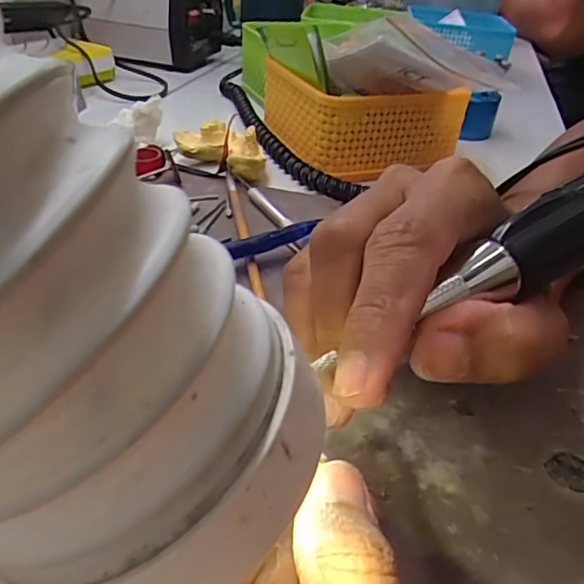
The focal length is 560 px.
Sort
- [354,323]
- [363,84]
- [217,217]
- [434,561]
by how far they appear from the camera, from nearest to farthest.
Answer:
[354,323], [434,561], [217,217], [363,84]

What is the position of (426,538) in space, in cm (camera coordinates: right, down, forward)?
(4.5, 8.2, 18.5)

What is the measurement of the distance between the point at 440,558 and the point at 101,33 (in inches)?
25.03

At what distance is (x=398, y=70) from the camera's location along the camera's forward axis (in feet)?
1.248

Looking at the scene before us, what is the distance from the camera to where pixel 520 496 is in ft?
0.654

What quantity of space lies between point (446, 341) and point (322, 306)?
0.112 ft

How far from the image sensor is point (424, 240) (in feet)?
0.465

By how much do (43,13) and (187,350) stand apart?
487 millimetres

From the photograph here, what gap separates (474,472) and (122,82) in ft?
1.795

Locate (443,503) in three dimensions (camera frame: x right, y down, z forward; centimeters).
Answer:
(5.3, 7.5, 19.6)

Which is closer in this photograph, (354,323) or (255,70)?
(354,323)

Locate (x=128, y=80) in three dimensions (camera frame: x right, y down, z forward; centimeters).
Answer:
(-17.6, -22.8, 59.6)

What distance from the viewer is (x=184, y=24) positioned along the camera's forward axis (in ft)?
2.009

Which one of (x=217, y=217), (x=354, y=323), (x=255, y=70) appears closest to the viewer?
(x=354, y=323)

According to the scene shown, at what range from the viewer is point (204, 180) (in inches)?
15.69

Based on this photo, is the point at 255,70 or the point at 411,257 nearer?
the point at 411,257

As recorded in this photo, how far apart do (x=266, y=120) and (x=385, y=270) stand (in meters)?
0.376

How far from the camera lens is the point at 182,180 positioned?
0.397 meters

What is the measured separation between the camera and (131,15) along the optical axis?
0.609 m

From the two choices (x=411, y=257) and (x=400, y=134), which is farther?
(x=400, y=134)

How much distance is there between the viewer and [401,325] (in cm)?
13.3

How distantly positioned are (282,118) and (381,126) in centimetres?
9.1

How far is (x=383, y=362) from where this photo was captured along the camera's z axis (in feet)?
0.422
